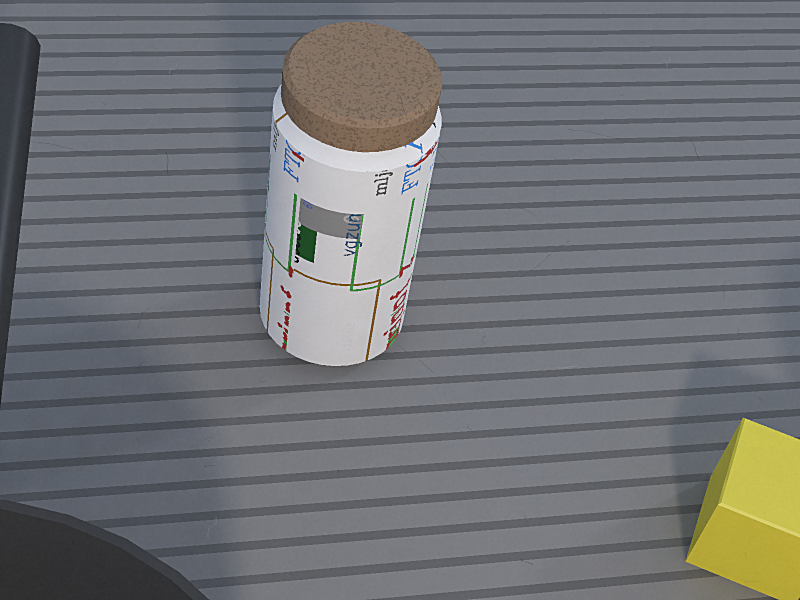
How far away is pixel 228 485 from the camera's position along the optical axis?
50.8 centimetres

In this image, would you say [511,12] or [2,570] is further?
[511,12]

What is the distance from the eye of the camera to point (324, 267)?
0.499m

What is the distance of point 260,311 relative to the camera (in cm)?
55.6

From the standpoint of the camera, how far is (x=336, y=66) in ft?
1.521

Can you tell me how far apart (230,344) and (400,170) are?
128 millimetres

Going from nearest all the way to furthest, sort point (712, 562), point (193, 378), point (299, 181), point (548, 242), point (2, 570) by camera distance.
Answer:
point (2, 570), point (299, 181), point (712, 562), point (193, 378), point (548, 242)

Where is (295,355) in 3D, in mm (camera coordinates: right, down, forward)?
(-43, 23, 544)

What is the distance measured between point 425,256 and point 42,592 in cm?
25.9

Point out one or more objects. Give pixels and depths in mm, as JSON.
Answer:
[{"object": "jar", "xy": [347, 190], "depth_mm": 467}]

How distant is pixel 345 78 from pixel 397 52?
2.5 centimetres

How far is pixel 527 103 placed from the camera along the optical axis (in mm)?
673

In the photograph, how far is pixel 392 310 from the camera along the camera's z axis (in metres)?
0.533

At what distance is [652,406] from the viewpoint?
55.8cm

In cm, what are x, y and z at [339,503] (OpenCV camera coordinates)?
(-2.3, 7.7, 50.9)

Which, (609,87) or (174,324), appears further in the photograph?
(609,87)

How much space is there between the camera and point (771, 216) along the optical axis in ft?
2.104

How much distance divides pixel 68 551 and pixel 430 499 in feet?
0.584
